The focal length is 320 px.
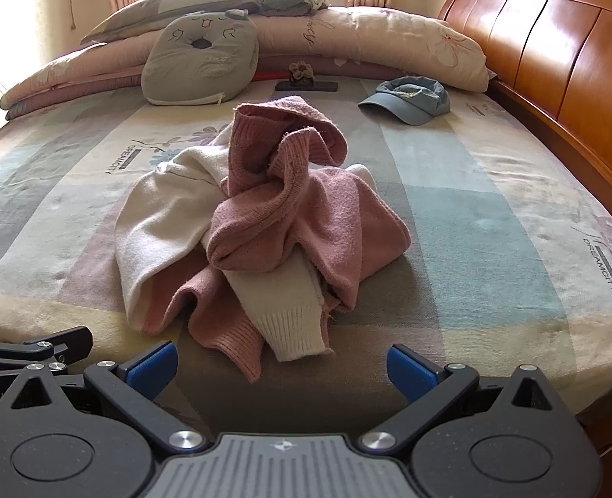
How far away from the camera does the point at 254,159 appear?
0.253 metres

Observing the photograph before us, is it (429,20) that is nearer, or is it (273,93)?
(273,93)

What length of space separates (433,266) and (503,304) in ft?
0.293

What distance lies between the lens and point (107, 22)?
0.810 m

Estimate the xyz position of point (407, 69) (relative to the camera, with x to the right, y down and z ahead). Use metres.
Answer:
(0.313, -0.541, 0.848)

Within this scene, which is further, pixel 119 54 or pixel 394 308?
pixel 119 54

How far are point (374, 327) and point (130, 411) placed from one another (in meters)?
0.246

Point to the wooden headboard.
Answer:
(558, 68)

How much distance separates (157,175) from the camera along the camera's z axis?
0.351m

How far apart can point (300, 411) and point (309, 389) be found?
0.064ft

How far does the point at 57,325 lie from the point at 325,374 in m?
0.279

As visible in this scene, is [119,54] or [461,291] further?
[119,54]

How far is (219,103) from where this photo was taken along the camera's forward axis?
69.2 centimetres

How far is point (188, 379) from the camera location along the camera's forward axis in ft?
0.809

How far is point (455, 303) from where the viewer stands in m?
0.302

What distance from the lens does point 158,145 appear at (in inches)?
21.57

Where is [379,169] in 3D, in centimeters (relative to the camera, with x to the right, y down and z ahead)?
(11.1, -12.1, 47.8)

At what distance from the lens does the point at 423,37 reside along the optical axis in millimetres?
804
